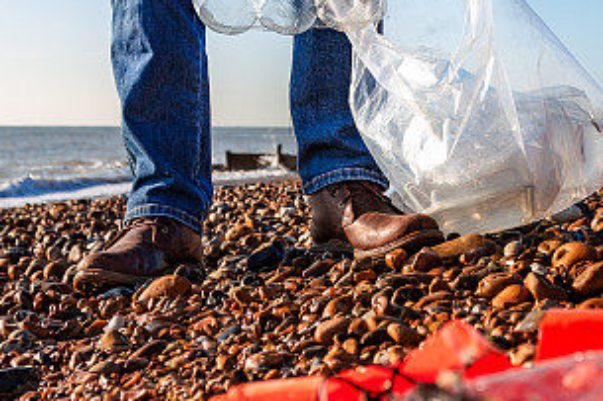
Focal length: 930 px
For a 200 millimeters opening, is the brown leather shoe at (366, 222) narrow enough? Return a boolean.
true
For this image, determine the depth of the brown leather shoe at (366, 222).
1.325 meters
